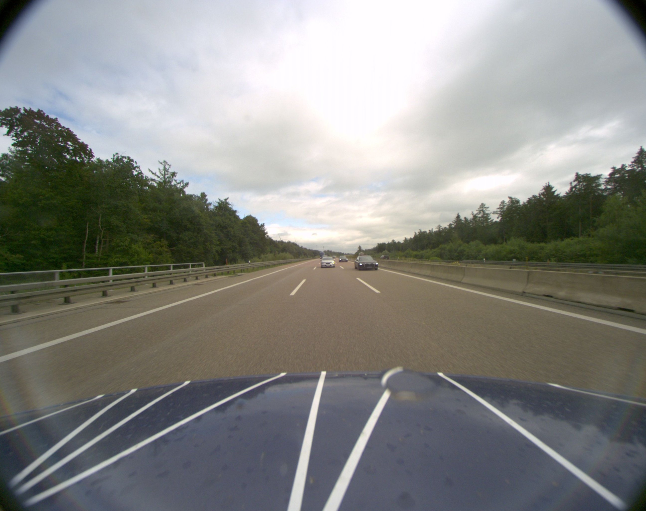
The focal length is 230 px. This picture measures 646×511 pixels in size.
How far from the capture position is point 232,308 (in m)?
7.55

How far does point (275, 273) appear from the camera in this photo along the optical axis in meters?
23.4

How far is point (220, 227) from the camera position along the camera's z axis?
68331mm

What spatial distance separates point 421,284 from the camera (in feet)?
40.1

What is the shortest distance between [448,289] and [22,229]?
2154 inches

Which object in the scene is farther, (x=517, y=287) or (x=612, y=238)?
(x=612, y=238)

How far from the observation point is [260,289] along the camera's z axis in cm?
1209

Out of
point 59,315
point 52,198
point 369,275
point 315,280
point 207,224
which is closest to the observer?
point 59,315

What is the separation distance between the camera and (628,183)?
56193mm

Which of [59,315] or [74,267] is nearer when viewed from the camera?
[59,315]

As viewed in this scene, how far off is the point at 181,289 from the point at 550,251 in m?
63.7

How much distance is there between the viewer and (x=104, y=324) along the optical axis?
20.2ft

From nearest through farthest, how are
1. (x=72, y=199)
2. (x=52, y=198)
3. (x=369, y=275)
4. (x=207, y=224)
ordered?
(x=369, y=275)
(x=52, y=198)
(x=72, y=199)
(x=207, y=224)

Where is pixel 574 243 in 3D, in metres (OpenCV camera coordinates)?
(50.97, -2.99, 46.28)

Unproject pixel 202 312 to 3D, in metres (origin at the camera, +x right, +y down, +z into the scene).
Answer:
(-3.88, 1.73, 7.24)

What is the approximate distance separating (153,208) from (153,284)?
58.2 metres

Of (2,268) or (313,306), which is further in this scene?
(2,268)

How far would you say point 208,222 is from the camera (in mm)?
59234

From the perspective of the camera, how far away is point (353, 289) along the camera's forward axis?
36.6 feet

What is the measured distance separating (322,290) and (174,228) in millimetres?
57699

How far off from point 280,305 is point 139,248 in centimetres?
3972

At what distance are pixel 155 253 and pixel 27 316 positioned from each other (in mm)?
40563

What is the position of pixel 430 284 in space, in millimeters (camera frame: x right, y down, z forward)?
(5600, 1390, 11988)
